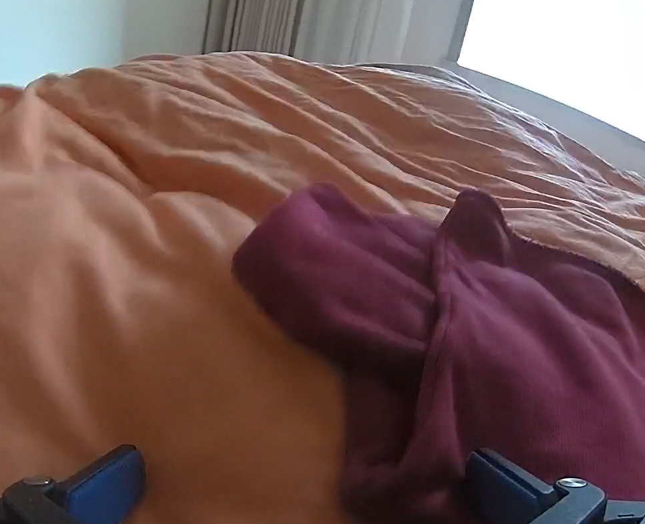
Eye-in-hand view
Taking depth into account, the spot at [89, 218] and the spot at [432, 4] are 266 centimeters apart.
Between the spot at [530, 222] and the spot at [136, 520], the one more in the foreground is the spot at [136, 520].
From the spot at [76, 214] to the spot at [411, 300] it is 17 centimeters.
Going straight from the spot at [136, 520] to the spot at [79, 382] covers 5 centimeters.
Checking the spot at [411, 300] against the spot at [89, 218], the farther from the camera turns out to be the spot at [89, 218].
